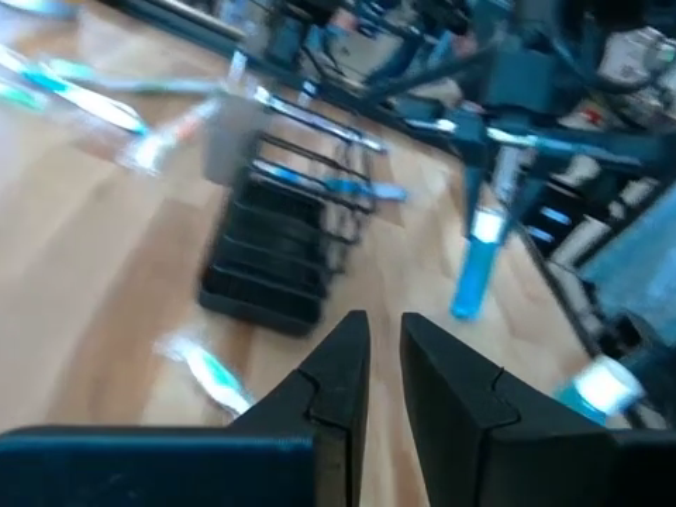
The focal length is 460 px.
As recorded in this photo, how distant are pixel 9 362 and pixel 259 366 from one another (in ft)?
0.399

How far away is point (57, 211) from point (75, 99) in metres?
0.156

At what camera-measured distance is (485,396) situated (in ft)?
0.212

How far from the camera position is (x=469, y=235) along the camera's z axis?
36.2 centimetres

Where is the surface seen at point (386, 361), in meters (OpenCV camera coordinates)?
(0.033, 0.074, 0.312)

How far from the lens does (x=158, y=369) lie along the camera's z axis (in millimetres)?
237

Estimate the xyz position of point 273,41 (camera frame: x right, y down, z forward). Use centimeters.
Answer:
(-9.5, -31.4, 67.5)

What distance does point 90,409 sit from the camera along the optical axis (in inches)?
8.19

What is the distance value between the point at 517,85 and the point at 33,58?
1.415 ft

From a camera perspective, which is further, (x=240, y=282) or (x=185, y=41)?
(x=185, y=41)

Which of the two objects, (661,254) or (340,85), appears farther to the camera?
(661,254)

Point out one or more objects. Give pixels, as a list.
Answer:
- black wire caddy (271, 247)

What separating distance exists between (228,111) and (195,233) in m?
0.092

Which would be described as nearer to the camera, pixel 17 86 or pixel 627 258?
pixel 17 86

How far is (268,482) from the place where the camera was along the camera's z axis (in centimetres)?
3.5

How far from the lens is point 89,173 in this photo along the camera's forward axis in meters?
0.334

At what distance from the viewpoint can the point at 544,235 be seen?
0.851 metres

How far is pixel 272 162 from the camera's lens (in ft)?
1.497
